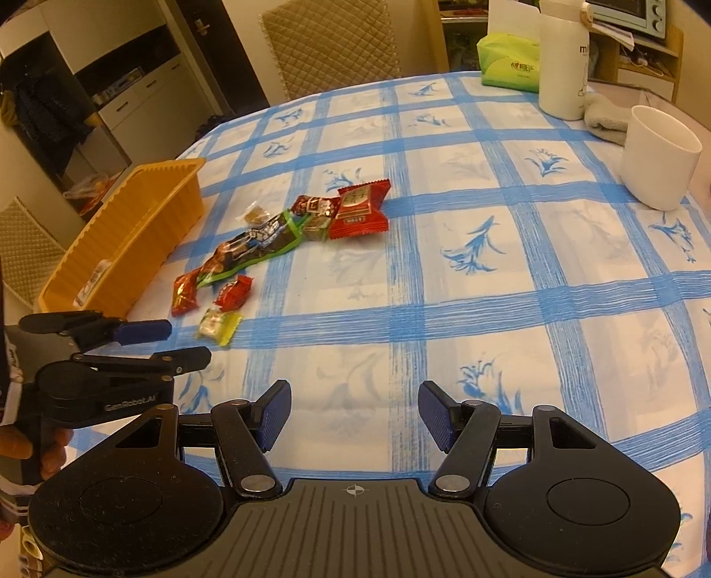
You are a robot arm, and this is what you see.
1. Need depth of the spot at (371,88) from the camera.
~48.0 centimeters
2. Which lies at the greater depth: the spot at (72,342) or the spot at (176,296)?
The spot at (176,296)
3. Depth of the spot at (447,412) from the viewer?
~9.5 centimeters
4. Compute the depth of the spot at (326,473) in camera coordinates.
~18.5 centimeters
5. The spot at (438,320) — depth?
~22.2 centimeters
